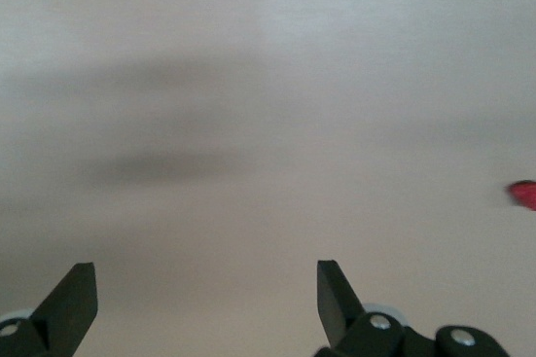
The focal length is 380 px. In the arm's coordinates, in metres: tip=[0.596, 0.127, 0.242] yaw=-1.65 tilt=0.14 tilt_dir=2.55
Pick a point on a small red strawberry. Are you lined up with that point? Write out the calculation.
Small red strawberry: at (526, 191)
Spot straight below the gripper: (235, 132)
Error right in the image ≈ 0.309 m
Error up in the image ≈ -0.062 m
Image right, in the arm's axes = (cos(yaw), sin(yaw)) = (cos(-1.65), sin(-1.65)) = (-0.079, -0.997)
Image up, in the arm's axes = (-sin(yaw), cos(yaw)) = (0.997, -0.079)
Move = error right × image right + error up × image up = 0.309 × (-0.079, -0.997) + (-0.062) × (0.997, -0.079) = (-0.086, -0.303) m
Target = tip + move = (0.596, 0.127) + (-0.086, -0.303) = (0.510, -0.176) m
Length of the move = √((-0.086)² + (-0.303)²) = 0.315 m
Lined up (within 0.02 m)? 0.315 ≥ 0.02, so no
